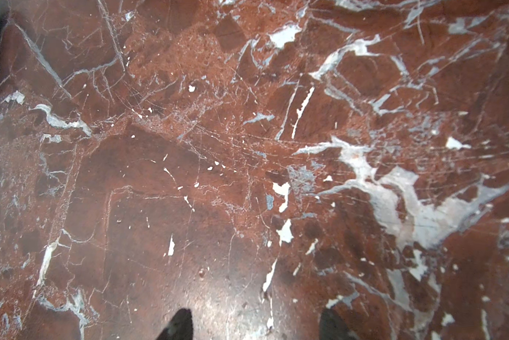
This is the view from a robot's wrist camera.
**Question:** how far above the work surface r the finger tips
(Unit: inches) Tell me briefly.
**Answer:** The tips are 2.0 inches up.

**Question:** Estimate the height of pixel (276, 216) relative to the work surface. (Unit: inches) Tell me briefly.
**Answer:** It's 0.0 inches up.

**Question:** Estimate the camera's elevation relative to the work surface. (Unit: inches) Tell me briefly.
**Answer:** It's 5.7 inches up.

